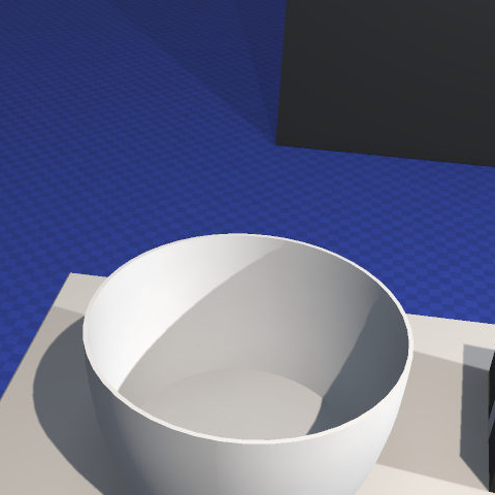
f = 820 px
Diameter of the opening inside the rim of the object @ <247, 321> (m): 0.177 metres
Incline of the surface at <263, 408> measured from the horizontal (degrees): 0°
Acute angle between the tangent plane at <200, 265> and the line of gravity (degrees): 3°
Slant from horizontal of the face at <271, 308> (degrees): 81°
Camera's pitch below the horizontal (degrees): 33°
